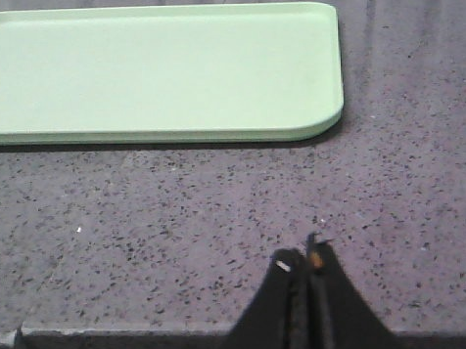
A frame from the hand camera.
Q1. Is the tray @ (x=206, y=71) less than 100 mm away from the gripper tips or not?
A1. No.

